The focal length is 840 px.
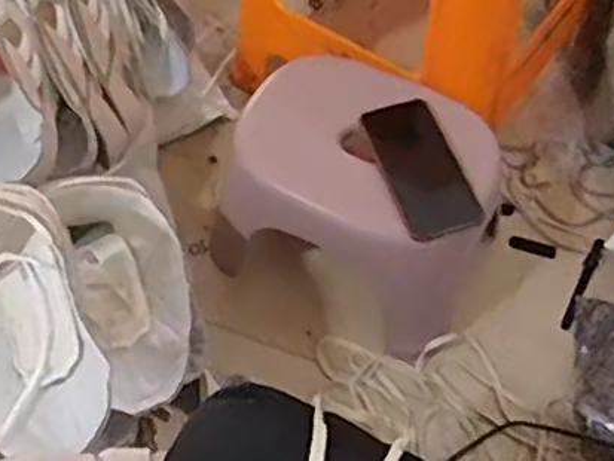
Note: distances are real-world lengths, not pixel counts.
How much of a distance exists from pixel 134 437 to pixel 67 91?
0.389 meters

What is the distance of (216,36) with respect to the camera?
1.257 metres

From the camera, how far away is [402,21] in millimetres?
1335

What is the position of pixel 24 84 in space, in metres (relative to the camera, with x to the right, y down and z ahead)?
(-0.294, -0.152, 0.870)

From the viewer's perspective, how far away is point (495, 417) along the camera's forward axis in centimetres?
91.8

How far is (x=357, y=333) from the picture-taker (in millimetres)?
946

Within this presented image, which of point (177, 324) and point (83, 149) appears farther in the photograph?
point (83, 149)

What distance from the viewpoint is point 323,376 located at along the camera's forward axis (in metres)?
0.908

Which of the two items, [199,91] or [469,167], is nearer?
[469,167]

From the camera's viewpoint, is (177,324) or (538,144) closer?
(177,324)

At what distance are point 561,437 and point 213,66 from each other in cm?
68.5

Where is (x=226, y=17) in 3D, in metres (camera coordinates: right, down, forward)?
(-0.120, -0.320, 1.255)

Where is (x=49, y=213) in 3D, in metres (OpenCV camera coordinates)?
(-0.211, -0.014, 0.684)

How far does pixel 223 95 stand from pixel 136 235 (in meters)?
0.333

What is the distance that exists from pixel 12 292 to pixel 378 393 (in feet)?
1.303

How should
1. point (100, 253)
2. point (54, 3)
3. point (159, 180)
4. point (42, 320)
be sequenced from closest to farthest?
point (42, 320)
point (100, 253)
point (54, 3)
point (159, 180)

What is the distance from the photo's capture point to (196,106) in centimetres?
109.6

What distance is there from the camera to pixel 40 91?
879mm

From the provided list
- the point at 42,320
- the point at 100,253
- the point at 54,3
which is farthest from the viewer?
the point at 54,3

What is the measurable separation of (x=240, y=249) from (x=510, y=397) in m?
0.361

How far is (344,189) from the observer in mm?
845

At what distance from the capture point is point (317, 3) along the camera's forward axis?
1256mm

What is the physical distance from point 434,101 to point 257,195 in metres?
0.211
